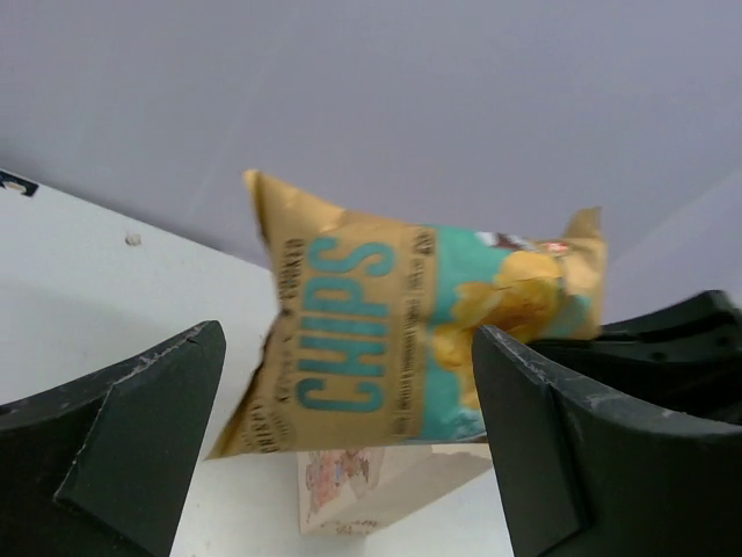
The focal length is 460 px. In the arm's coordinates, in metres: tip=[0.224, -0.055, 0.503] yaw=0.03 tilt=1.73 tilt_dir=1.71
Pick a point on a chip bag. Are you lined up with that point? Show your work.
Chip bag: pixel (387, 298)
Going straight down, the gripper lands: below the image
Offset right in the image ≈ 0.058 m
Offset up in the image ≈ 0.099 m
Image right, in the arm's axes = (cos(yaw), sin(yaw)) = (cos(0.03), sin(0.03)) = (1.000, 0.030)
Image up, in the arm's axes = (-sin(yaw), cos(yaw)) = (-0.030, 1.000)
Move = offset right · image right + offset up · image up = 0.058 · (1.000, 0.030) + 0.099 · (-0.030, 1.000) = (0.055, 0.101) m
Target = tip + move = (0.224, -0.055) + (0.055, 0.101) = (0.279, 0.046) m
Length of the move = √(0.055² + 0.101²) = 0.115 m
Lined up (within 0.02 m)? 0.115 ≥ 0.02, so no
